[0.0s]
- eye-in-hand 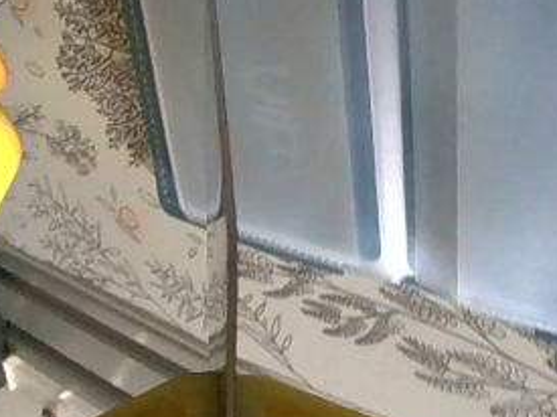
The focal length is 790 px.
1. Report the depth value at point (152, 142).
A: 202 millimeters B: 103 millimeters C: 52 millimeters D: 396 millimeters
A
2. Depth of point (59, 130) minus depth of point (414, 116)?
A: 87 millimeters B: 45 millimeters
A
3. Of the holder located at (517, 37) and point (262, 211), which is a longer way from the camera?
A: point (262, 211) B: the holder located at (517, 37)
A
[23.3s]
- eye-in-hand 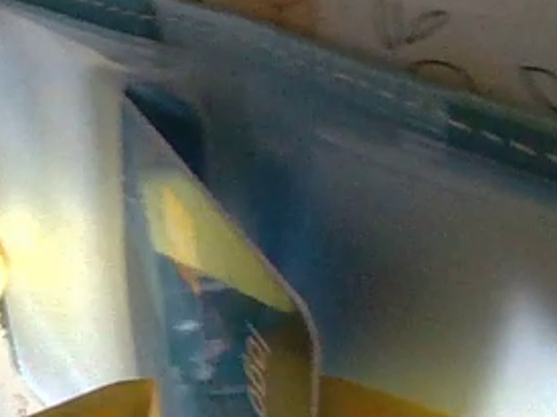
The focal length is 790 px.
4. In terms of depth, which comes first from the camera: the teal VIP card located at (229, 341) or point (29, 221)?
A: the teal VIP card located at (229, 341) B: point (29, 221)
A
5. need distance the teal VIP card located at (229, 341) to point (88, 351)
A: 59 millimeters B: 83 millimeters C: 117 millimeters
A
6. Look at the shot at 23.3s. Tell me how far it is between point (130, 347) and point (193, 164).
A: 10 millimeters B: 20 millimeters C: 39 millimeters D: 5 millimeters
C
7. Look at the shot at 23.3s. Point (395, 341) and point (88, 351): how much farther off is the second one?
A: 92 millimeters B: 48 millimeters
B
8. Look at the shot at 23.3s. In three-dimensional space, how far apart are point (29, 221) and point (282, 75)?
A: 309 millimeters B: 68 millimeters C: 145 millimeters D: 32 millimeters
B
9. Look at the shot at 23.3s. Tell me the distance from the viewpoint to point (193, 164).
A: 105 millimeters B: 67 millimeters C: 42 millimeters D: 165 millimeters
A
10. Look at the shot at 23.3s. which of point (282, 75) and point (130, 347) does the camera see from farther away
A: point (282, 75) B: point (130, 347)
B
